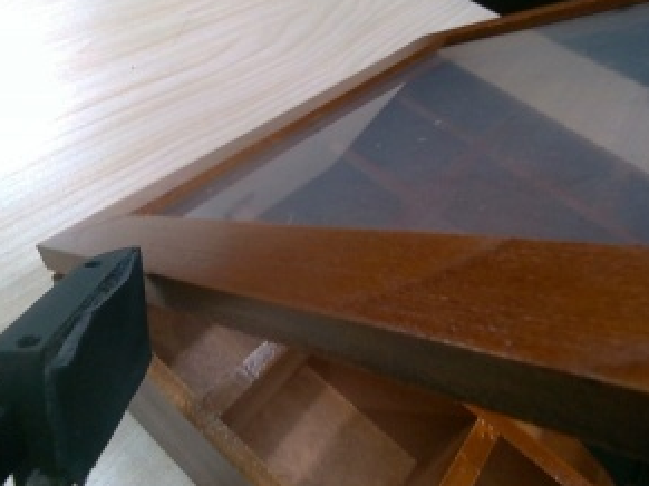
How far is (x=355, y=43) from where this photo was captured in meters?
0.405

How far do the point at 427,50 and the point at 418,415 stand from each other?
0.711 feet

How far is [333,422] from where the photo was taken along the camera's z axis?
190 mm

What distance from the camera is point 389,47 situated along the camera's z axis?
1.354 feet

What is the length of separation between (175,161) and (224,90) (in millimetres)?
80

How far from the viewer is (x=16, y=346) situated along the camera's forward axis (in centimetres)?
6.3

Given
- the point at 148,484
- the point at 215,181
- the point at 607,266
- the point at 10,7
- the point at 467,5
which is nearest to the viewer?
the point at 607,266

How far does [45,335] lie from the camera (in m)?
0.066

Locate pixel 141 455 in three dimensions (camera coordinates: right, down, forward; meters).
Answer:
(-0.066, 0.076, 0.167)

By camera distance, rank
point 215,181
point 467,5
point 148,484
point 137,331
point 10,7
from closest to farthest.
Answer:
point 137,331, point 148,484, point 215,181, point 10,7, point 467,5

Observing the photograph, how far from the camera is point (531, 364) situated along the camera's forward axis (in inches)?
2.06

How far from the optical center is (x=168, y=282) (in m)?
0.098

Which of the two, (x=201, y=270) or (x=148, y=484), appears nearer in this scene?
(x=201, y=270)

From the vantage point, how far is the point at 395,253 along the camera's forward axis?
80 millimetres

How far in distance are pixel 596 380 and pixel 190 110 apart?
0.287m

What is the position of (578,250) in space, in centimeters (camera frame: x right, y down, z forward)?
(3.4, 0.1, 6.8)

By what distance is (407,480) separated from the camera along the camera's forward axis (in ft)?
0.599

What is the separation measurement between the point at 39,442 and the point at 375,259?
5.7 cm

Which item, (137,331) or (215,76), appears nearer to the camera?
(137,331)

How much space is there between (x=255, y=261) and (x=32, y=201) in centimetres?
18.4

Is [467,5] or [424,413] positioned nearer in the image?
[424,413]

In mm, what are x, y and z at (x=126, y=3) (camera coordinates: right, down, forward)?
(-153, -185, 358)
